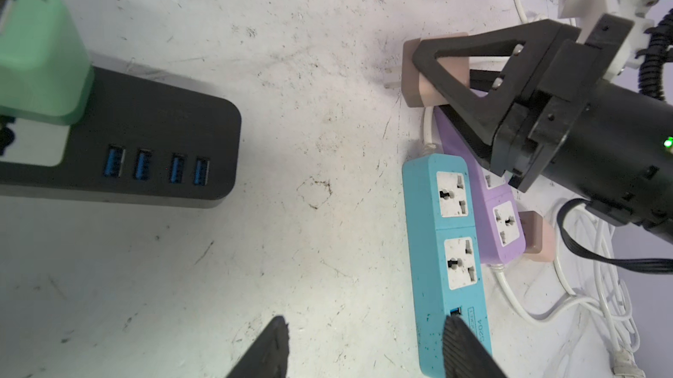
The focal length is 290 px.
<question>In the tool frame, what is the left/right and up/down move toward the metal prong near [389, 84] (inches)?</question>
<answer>0.8 to the right / 1.4 up</answer>
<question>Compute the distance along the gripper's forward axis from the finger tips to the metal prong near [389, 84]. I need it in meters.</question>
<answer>0.203</answer>
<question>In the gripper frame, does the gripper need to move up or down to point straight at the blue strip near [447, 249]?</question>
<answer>down</answer>
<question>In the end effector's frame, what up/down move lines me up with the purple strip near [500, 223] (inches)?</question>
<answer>2.9 down</answer>
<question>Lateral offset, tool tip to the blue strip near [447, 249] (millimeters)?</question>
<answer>60 to the right</answer>
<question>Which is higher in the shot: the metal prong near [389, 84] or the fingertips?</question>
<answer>the metal prong near [389, 84]</answer>
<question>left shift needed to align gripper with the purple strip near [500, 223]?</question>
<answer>no</answer>
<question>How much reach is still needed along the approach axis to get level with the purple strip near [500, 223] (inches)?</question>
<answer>6.1</answer>
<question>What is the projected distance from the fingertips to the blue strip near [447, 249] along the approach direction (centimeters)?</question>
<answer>10.8</answer>
